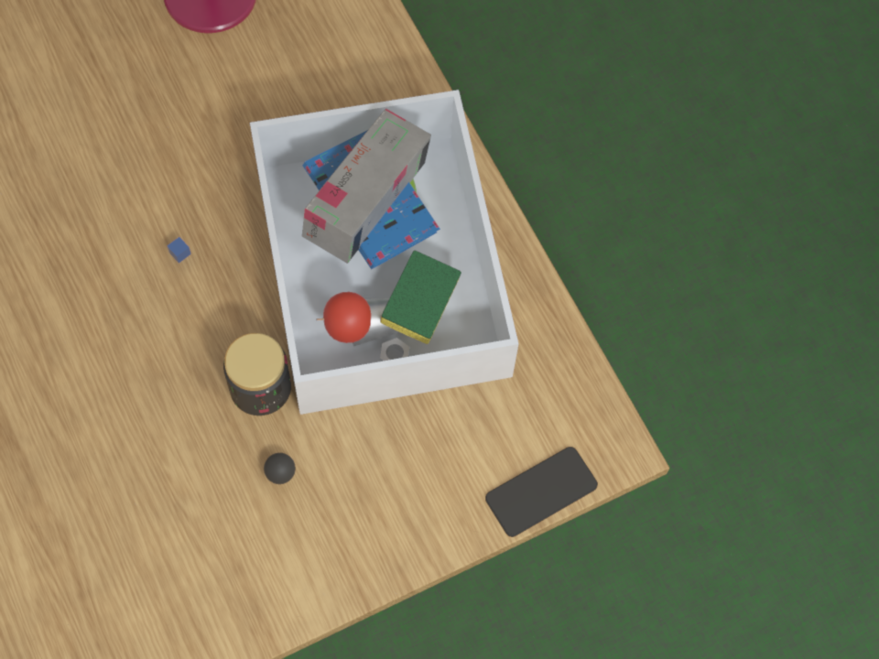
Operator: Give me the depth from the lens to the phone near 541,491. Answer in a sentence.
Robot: The phone near 541,491 sits about 2.07 m away.
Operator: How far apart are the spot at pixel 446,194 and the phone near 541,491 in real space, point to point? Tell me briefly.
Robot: Just about 0.47 m.
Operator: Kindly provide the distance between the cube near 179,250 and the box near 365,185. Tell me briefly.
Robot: roughly 0.31 m
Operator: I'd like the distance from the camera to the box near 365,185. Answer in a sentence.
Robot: I'd say 2.07 m.
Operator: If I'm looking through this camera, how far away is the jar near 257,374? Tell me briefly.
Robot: Close to 2.02 m.
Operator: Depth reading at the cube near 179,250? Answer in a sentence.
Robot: The depth is 2.18 m.
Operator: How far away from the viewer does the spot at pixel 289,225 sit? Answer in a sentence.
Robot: It's 2.23 m away.
